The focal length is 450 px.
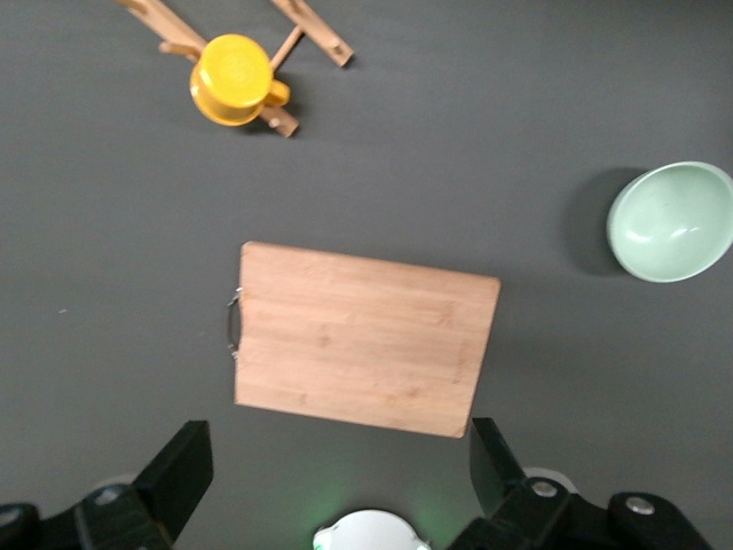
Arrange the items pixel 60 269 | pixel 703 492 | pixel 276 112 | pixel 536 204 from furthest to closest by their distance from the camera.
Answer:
pixel 703 492, pixel 60 269, pixel 536 204, pixel 276 112

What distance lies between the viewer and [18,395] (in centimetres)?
66.9

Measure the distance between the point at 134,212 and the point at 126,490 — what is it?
1.791ft

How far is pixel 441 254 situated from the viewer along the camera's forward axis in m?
0.57

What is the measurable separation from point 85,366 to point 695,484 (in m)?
0.92

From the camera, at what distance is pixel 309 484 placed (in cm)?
68.8

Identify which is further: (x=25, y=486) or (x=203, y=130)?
(x=25, y=486)

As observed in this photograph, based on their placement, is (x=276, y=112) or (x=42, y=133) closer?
(x=276, y=112)

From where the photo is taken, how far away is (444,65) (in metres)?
0.50

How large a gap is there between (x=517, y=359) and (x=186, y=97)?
53.9 centimetres

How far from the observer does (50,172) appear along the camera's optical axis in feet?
1.85

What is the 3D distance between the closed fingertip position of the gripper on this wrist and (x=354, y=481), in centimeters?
57.4

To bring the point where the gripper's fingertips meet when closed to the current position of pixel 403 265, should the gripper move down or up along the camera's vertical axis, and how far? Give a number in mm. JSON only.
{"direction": "up", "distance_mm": 81}

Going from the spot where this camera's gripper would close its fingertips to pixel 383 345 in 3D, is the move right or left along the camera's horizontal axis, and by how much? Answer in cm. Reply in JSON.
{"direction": "right", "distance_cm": 2.8}

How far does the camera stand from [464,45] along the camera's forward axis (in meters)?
0.50

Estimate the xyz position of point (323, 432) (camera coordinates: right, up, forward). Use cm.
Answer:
(-6.9, -22.6, 65.8)

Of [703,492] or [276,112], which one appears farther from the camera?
[703,492]

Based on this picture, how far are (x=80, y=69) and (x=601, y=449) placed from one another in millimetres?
854

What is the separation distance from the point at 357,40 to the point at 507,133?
0.667 feet

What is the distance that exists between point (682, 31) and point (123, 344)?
0.80 meters

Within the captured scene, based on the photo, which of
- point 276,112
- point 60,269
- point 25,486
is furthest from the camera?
point 25,486

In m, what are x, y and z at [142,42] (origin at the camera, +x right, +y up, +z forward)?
(-0.266, 0.277, 0.514)

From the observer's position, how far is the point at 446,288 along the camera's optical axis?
56.8 centimetres

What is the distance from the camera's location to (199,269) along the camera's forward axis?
23.36 inches

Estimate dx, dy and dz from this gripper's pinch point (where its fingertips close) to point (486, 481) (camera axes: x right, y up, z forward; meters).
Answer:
(0.044, 0.003, -0.035)

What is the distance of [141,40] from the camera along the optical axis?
1.684 ft

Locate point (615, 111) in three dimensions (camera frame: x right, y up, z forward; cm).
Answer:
(28.4, 19.4, 50.8)
